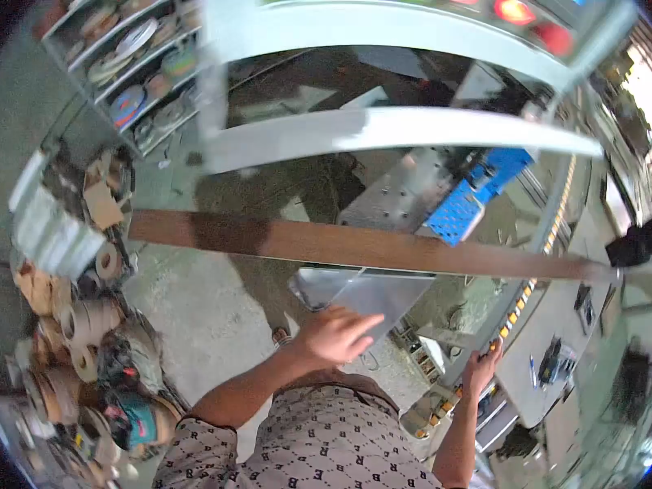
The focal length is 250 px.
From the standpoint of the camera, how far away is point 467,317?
138.6 cm

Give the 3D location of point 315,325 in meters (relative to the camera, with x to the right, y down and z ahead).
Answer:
(-0.016, 0.120, 0.361)

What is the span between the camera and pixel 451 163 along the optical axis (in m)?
0.611

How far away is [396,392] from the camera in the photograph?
4.291 ft

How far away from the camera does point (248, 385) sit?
34.6 centimetres

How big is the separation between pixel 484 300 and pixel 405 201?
4.319 feet

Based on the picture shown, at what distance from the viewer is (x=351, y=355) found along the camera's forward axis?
36.3 cm

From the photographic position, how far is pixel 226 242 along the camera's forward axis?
490 mm

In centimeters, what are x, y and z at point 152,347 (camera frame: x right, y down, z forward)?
(-105.3, 61.3, 115.2)

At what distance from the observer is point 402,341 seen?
52.53 inches

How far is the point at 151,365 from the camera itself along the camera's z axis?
1.094 metres

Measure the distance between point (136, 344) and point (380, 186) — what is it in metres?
1.536

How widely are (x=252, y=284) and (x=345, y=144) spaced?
1406mm

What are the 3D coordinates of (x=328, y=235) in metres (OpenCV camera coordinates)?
(0.005, -0.020, 0.539)

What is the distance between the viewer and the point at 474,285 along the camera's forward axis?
4.790 feet
